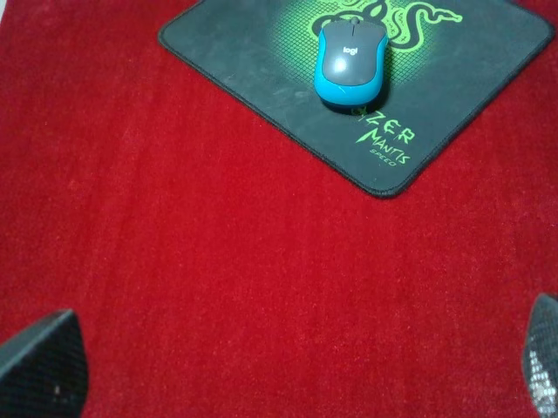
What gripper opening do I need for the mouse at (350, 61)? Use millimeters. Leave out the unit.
54

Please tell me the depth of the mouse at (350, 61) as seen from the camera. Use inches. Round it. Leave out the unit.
16

